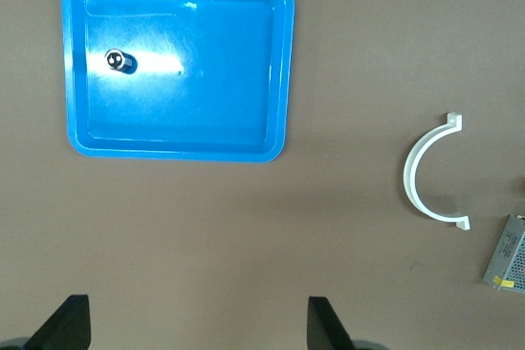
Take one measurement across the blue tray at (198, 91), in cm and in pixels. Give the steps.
True span ~ 33.3 cm
Opposite edges: (65, 63), (289, 71)
Apparent span = sqrt((289 - 65)**2 + (71 - 63)**2) = 224 px
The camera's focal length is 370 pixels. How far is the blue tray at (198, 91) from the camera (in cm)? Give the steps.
Depth = focal length * true span / apparent span = 370 * 33.3 / 224 = 55.0 cm
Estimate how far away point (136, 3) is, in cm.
55.1
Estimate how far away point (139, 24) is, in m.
0.557
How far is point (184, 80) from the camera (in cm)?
57.7
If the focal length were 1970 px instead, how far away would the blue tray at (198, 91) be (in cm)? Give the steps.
Depth = focal length * true span / apparent span = 1970 * 33.3 / 224 = 292.9 cm
